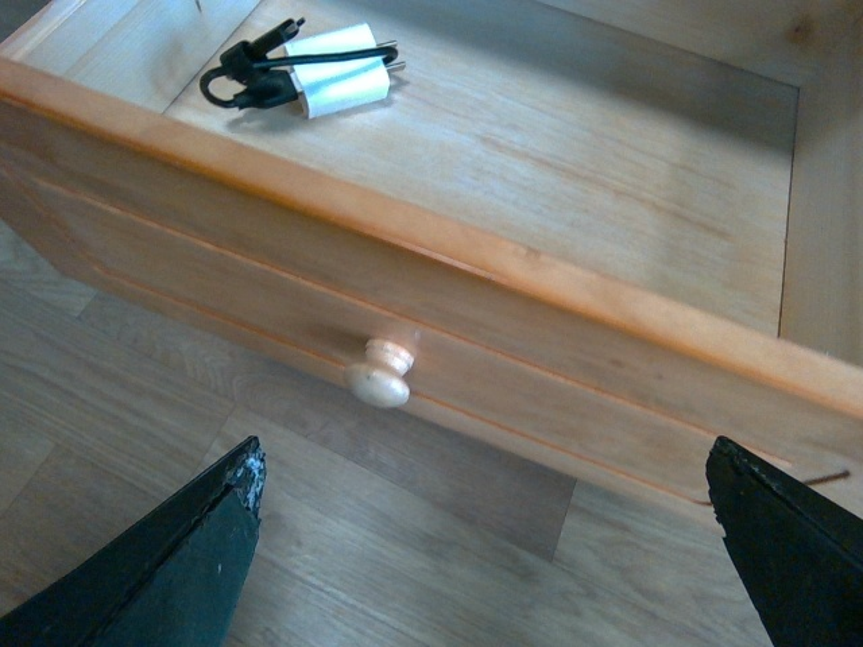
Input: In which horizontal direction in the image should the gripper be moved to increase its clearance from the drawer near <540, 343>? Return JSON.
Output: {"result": "left"}
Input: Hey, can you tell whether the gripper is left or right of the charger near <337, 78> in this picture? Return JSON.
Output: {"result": "right"}
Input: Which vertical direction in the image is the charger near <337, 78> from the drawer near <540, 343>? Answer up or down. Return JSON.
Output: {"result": "up"}
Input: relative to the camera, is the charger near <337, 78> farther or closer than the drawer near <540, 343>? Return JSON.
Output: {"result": "farther"}
